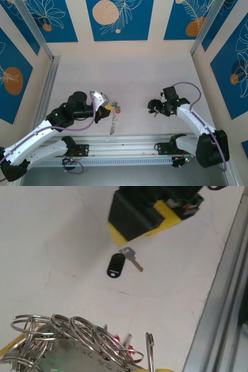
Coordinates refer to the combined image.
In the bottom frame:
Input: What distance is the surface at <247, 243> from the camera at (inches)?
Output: 21.3 inches
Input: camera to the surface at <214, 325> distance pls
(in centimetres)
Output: 41.9 centimetres
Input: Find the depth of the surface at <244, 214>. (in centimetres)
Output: 60.3 centimetres
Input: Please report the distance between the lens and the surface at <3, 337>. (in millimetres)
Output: 361 millimetres
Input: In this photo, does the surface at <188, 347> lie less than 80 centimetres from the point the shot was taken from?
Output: Yes
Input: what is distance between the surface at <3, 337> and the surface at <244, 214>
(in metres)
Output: 0.518 metres
